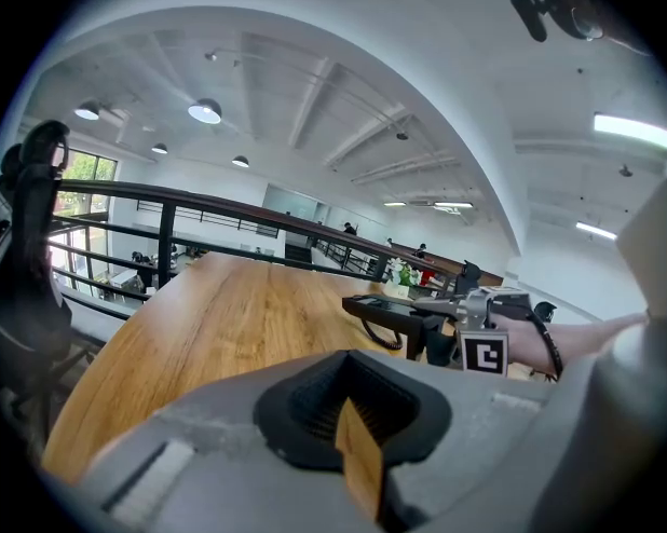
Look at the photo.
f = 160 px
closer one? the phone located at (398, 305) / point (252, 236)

the phone located at (398, 305)

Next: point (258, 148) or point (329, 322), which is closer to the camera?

point (329, 322)

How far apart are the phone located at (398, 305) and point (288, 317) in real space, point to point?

0.250 meters

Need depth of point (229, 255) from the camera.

0.666 meters

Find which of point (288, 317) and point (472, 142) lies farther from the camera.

point (472, 142)

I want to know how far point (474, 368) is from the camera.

0.127 meters

